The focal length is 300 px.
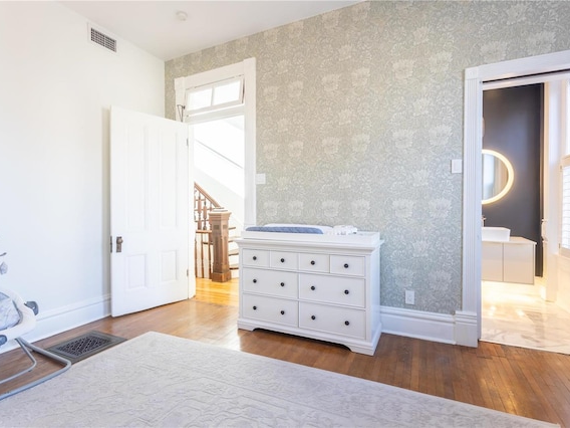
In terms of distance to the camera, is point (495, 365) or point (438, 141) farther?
point (438, 141)

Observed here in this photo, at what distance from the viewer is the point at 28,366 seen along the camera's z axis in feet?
7.02

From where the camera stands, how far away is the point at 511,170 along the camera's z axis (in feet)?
15.2

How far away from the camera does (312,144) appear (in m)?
3.02

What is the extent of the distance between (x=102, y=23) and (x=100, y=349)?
3128mm

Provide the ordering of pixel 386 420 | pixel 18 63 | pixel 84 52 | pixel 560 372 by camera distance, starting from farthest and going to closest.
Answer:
pixel 84 52 → pixel 18 63 → pixel 560 372 → pixel 386 420

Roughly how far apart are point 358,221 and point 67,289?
9.31 feet

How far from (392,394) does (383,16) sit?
9.80 ft

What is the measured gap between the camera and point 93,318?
3.05m

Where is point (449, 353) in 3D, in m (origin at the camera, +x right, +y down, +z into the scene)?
(1.27, 1.07, 2.33)

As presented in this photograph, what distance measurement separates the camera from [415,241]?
8.67 ft

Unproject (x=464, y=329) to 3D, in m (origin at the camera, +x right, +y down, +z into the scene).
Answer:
(1.46, 0.93, 2.46)

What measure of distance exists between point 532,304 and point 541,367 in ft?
5.55

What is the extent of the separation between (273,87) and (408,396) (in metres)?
2.93

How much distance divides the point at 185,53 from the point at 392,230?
323cm

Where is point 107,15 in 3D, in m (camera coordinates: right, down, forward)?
(-1.74, -1.95, 2.96)

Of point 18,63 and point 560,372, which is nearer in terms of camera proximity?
point 560,372

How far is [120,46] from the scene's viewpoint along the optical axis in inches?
132

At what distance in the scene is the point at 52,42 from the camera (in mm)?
2716

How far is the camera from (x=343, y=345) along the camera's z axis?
243 centimetres

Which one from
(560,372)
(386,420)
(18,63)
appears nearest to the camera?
(386,420)

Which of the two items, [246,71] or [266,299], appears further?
[246,71]

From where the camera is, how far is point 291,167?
3127 mm
